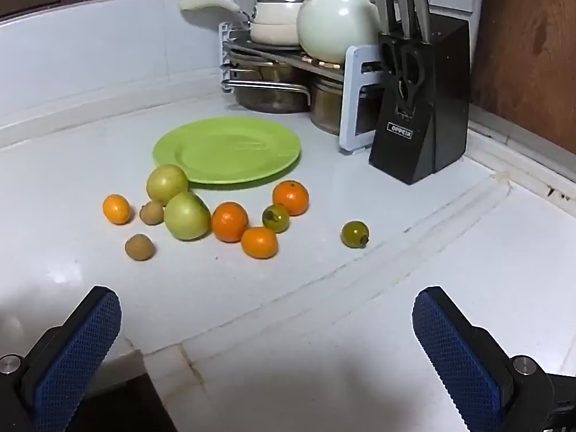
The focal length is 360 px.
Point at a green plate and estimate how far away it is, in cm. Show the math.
Location: (222, 148)
Edge pixels: (153, 150), (300, 150)
Span in pixels = 300 − 153 = 147 px
Physical span ≈ 22.2 cm
Depth = focal length × physical span / span in pixels = 360 × 22.2 / 147 = 54.4 cm
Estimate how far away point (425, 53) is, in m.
0.375
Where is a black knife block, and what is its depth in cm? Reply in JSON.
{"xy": [420, 136], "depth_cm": 44.3}
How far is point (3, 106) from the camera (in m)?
0.571
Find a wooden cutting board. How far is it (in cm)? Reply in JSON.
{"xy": [548, 50], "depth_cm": 36.1}
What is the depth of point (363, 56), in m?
0.469
